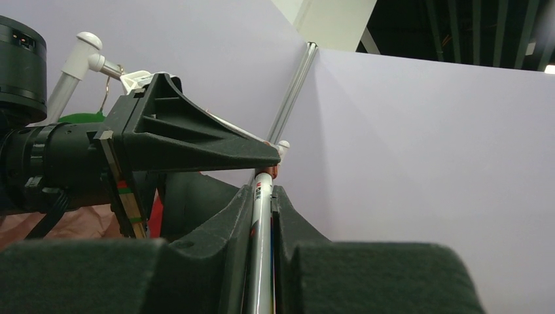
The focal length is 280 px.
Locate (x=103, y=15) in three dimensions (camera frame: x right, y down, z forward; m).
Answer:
(-0.339, -0.277, 0.550)

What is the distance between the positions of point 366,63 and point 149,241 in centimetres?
94.9

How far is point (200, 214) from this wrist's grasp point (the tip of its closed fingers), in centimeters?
6.6

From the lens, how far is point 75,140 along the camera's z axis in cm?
17.0

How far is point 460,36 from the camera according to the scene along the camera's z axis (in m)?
2.253

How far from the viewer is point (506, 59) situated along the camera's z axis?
7.331 ft

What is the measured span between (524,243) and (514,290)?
98mm

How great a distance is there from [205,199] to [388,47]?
3005mm

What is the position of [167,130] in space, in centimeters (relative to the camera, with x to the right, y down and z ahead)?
(-6.3, -1.5, 16.4)

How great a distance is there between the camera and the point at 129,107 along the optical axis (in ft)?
0.577

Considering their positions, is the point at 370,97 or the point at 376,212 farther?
the point at 370,97

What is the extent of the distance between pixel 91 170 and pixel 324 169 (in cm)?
77.4

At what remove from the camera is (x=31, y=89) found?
0.186 m

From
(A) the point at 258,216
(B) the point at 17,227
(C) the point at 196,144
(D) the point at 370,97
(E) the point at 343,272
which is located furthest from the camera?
(D) the point at 370,97

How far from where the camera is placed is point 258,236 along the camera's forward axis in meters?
0.106

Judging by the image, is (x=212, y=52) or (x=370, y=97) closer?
(x=212, y=52)

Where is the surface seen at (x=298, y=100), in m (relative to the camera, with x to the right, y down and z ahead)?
(0.085, -0.199, 1.016)

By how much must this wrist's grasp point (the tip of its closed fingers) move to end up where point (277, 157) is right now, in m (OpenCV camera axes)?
(0.007, -0.018, 0.012)

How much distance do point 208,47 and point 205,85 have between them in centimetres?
9.7

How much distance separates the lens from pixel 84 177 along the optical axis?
6.60 inches

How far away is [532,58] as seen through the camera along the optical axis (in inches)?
82.82

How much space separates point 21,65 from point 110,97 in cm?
45.7

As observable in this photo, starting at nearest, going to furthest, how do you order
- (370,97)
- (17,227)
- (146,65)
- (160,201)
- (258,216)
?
(258,216) < (160,201) < (17,227) < (146,65) < (370,97)

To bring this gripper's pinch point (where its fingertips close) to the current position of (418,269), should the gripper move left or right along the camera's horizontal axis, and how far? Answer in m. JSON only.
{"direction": "right", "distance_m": 0.023}

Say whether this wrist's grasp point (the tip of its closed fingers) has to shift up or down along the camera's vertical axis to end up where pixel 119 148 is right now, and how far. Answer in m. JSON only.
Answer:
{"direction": "up", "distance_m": 0.023}

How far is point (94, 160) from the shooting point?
0.546 ft

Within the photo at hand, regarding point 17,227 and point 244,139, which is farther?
point 17,227
